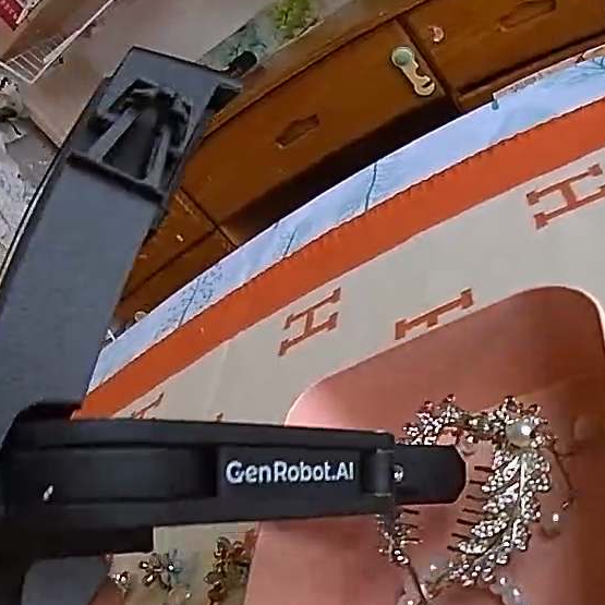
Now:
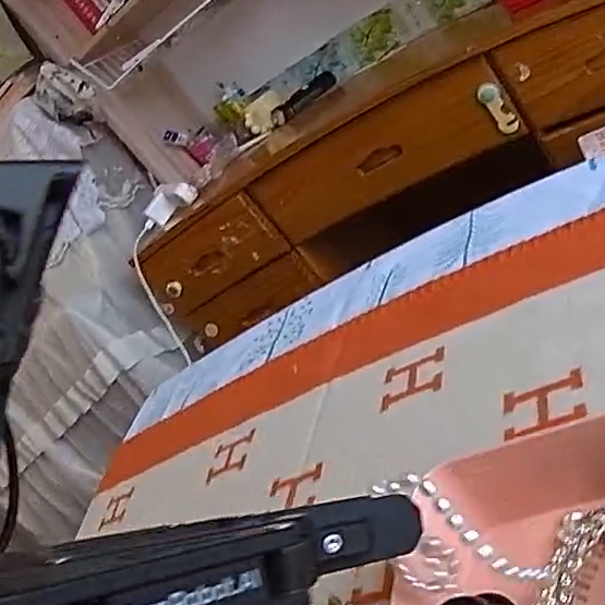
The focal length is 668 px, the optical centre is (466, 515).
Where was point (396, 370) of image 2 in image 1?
[294, 316]
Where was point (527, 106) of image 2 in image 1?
[441, 67]
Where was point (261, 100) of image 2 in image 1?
hidden
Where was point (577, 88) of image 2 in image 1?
[491, 46]
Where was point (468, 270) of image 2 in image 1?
[367, 215]
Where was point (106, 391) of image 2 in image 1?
hidden
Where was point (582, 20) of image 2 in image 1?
out of view
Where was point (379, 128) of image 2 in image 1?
[296, 99]
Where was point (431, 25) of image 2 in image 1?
out of view
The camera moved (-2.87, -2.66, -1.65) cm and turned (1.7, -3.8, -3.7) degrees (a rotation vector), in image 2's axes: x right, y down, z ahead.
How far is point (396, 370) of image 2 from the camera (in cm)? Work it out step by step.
Same point in image 1: (294, 316)
Lens distortion: too large to triangulate
Depth by eye ≈ 44.1 cm
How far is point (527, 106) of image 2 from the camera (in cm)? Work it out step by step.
Same point in image 1: (441, 67)
Lens distortion: too large to triangulate
Depth by eye ≈ 88.5 cm
